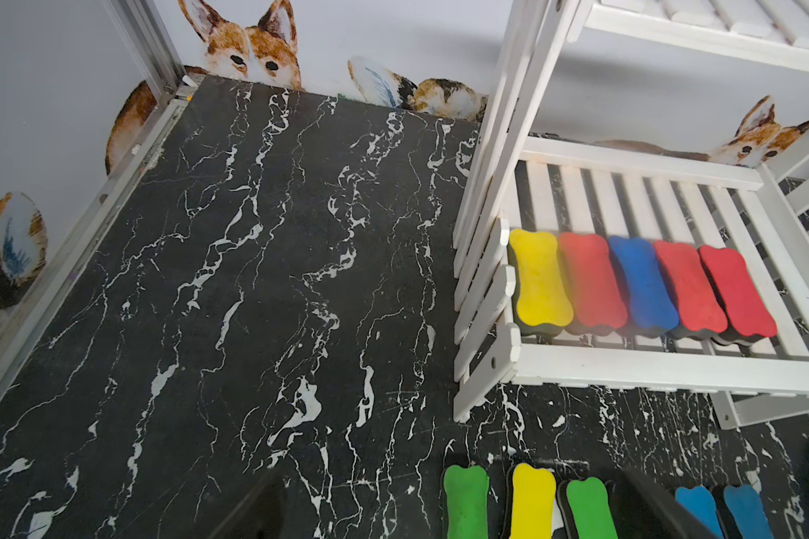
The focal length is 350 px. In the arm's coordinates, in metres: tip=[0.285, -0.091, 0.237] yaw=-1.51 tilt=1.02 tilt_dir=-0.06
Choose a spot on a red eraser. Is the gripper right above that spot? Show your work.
Red eraser: pixel (703, 317)
Where the gripper would land: (403, 503)
Error right in the image ≈ 0.184 m
Error up in the image ≈ 0.098 m
Image right, in the arm's axes = (cos(yaw), sin(yaw)) = (cos(-1.51), sin(-1.51)) = (0.061, -0.998)
Image up, in the arm's axes = (-sin(yaw), cos(yaw)) = (0.998, 0.061)
Move = error right × image right + error up × image up = 0.184 × (0.061, -0.998) + 0.098 × (0.998, 0.061) = (0.109, -0.178) m
New position = tip + move = (0.285, -0.091) + (0.109, -0.178) = (0.394, -0.269) m
Distance to move = √(0.109² + (-0.178)²) = 0.209 m
Lined up (within 0.02 m)? 0.209 ≥ 0.02, so no
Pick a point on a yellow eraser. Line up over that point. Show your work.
Yellow eraser: pixel (533, 484)
Where the gripper would land: (403, 503)
Error right in the image ≈ 0.108 m
Error up in the image ≈ 0.012 m
Image right, in the arm's axes = (cos(yaw), sin(yaw)) = (cos(-1.51), sin(-1.51)) = (0.061, -0.998)
Image up, in the arm's axes = (-sin(yaw), cos(yaw)) = (0.998, 0.061)
Move = error right × image right + error up × image up = 0.108 × (0.061, -0.998) + 0.012 × (0.998, 0.061) = (0.019, -0.107) m
New position = tip + move = (0.285, -0.091) + (0.019, -0.107) = (0.304, -0.198) m
Distance to move = √(0.019² + (-0.107)²) = 0.109 m
Lined up to begin with (within 0.02 m)? 0.109 ≥ 0.02, so no
